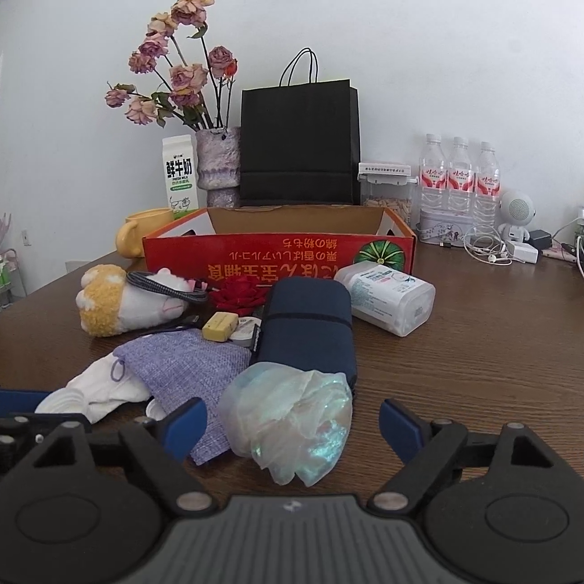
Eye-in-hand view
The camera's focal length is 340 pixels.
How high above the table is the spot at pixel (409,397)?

about 0 mm

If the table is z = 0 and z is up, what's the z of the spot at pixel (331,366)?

about 26 mm

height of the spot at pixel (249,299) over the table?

about 23 mm

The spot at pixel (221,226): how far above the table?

about 35 mm

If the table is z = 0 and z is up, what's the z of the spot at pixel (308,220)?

about 43 mm

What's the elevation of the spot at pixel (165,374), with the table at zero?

about 24 mm

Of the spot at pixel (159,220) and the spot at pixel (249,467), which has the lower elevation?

the spot at pixel (249,467)

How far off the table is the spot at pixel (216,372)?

about 24 mm

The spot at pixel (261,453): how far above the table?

about 31 mm

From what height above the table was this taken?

about 155 mm

